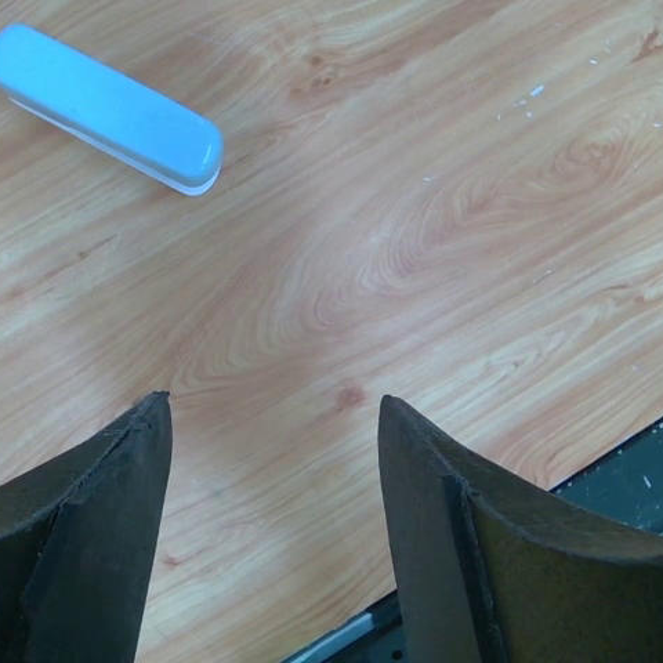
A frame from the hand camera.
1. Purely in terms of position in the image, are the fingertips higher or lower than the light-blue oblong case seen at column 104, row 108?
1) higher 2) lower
2
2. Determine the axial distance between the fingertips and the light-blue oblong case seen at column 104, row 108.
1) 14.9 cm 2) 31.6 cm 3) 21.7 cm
1
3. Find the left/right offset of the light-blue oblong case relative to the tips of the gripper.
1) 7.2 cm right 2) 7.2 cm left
2
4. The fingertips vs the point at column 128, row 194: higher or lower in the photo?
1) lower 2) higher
1
